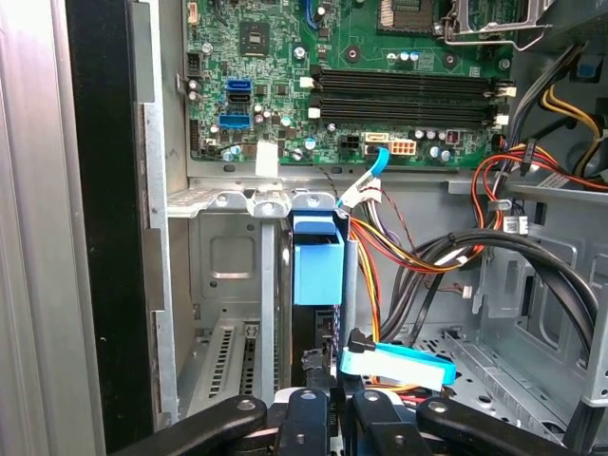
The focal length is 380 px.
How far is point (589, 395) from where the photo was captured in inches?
7.10

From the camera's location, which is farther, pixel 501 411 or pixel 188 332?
pixel 188 332

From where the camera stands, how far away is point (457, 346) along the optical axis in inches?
12.31

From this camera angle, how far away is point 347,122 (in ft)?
0.94

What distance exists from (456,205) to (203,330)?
0.794ft

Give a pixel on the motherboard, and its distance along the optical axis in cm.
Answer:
[380,85], 28.2 cm

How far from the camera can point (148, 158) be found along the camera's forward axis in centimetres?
13.5

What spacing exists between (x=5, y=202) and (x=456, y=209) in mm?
368

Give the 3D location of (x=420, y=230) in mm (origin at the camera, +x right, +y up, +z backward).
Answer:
(101, 2, -325)

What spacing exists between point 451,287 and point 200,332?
224 mm

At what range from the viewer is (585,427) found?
7.91 inches

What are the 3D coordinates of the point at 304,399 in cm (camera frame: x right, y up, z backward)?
(0.0, -5.0, -11.3)

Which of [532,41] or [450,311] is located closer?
[532,41]

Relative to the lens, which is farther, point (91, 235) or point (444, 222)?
point (444, 222)

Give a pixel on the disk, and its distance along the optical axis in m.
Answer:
(318, 271), 0.160 m

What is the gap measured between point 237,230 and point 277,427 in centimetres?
22.0

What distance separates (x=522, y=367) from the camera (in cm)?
28.1

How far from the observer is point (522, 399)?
0.824ft

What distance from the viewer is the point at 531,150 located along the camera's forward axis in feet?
0.88
